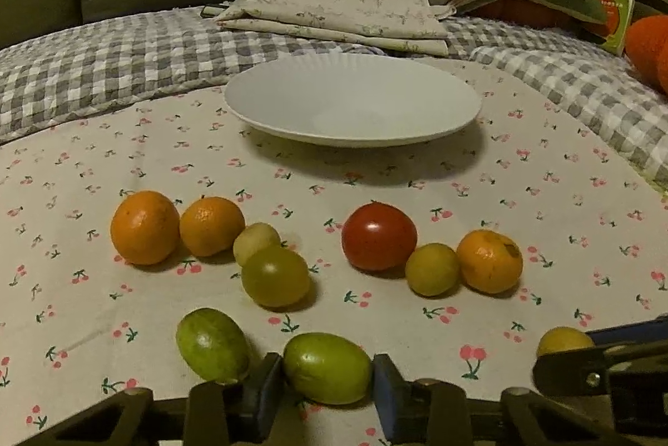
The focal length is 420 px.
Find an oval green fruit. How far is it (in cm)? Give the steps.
Location: (326, 367)
Edges: (327, 333), (327, 404)
Apparent size = 404 - 333 = 71 px
Physical size ≈ 2.6 cm
Distance from the camera = focal length * physical size / apparent size = 420 * 2.6 / 71 = 15.4 cm
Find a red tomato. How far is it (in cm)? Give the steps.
Location: (378, 234)
Edges: (341, 236), (417, 236)
Apparent size = 417 - 341 = 76 px
Physical size ≈ 3.8 cm
Distance from the camera = focal length * physical size / apparent size = 420 * 3.8 / 76 = 21.0 cm
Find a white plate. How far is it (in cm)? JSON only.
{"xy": [335, 98], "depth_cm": 37.5}
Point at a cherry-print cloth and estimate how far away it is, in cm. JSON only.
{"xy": [20, 319], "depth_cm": 18.5}
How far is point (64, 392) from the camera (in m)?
0.156
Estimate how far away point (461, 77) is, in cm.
41.7
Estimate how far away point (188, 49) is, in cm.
41.7
